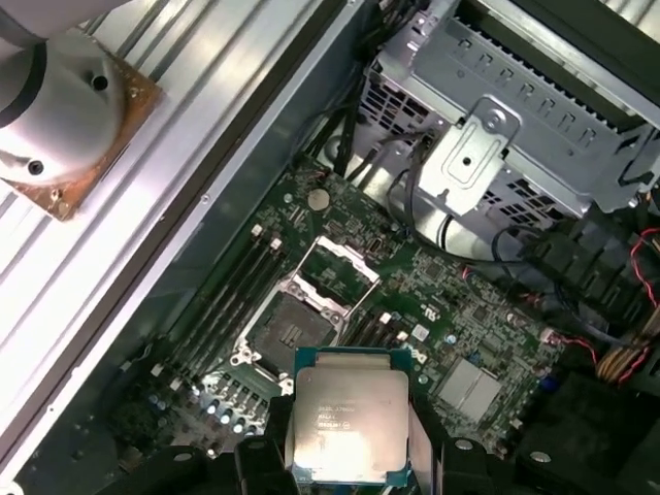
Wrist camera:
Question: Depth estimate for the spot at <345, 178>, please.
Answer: Approximately 38.7 cm

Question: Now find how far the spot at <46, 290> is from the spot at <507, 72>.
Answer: Approximately 44.3 cm

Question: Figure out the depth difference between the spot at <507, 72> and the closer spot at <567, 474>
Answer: Approximately 20.3 cm

